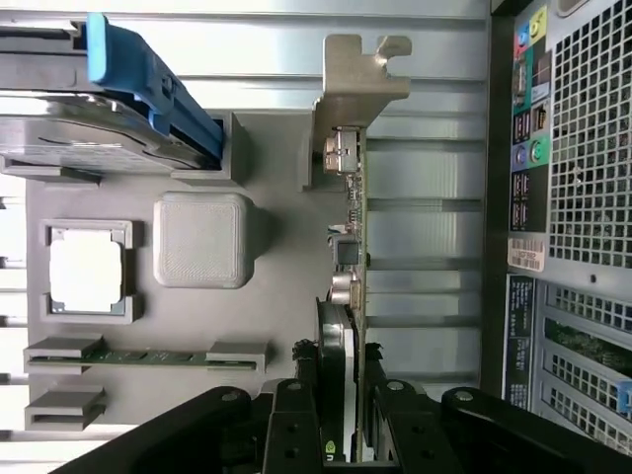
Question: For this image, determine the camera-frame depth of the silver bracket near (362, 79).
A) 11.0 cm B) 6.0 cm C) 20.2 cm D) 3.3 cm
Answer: A) 11.0 cm

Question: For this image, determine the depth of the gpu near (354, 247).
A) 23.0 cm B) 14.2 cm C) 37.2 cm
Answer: B) 14.2 cm

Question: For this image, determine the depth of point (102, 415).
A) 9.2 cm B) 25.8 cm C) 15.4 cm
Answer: B) 25.8 cm

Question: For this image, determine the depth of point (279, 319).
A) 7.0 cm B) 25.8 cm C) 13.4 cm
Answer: B) 25.8 cm

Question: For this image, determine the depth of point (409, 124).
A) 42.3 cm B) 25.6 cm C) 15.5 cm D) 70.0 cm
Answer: B) 25.6 cm

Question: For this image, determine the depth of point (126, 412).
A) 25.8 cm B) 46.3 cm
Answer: A) 25.8 cm

